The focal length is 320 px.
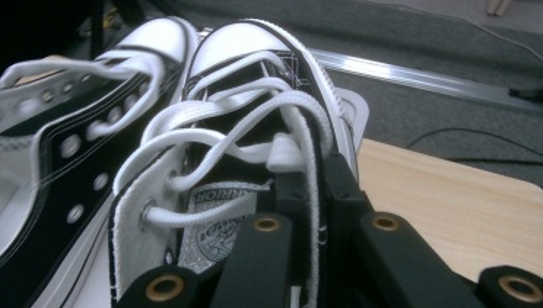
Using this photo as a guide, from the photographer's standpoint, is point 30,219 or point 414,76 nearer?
point 30,219

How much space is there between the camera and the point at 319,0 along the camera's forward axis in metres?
1.52

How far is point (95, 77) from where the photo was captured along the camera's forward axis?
207mm

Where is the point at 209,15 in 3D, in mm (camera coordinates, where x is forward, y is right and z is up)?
(1540, -302, 677)

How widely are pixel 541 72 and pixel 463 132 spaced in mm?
427

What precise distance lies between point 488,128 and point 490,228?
3.200 ft

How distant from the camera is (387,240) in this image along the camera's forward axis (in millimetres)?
65

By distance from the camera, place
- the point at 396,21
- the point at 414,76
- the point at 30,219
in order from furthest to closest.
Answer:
the point at 396,21 → the point at 414,76 → the point at 30,219

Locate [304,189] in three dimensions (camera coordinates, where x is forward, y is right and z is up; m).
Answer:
(0.086, 0.009, -0.009)

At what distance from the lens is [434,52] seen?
4.253 ft

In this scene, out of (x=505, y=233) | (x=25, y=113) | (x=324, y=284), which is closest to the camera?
(x=324, y=284)

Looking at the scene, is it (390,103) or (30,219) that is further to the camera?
(390,103)

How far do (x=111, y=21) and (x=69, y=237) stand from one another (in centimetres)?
166.9

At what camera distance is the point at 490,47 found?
1.28 meters

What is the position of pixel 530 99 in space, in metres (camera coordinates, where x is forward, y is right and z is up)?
(1.149, 0.961, 0.200)

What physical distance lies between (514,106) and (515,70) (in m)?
0.18

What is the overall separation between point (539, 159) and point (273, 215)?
1.34 meters

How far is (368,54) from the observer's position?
1.33 meters

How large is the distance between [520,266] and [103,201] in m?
0.39

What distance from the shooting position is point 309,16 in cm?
147.6

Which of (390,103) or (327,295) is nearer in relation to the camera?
(327,295)

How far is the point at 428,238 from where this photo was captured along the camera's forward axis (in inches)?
13.46

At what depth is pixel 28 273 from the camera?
0.15m
